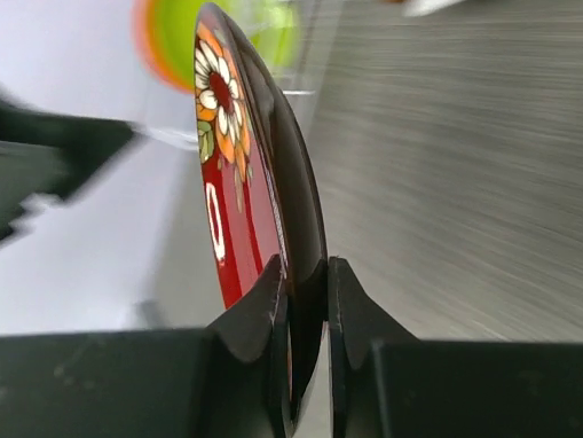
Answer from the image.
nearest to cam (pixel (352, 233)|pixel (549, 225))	Pixel (549, 225)
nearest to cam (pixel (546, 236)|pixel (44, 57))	Pixel (546, 236)
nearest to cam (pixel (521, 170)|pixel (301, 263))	Pixel (301, 263)
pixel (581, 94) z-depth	0.232 metres
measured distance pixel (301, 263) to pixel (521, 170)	0.196 metres
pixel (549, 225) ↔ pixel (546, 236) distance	0.006 metres
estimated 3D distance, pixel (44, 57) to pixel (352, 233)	0.516 metres
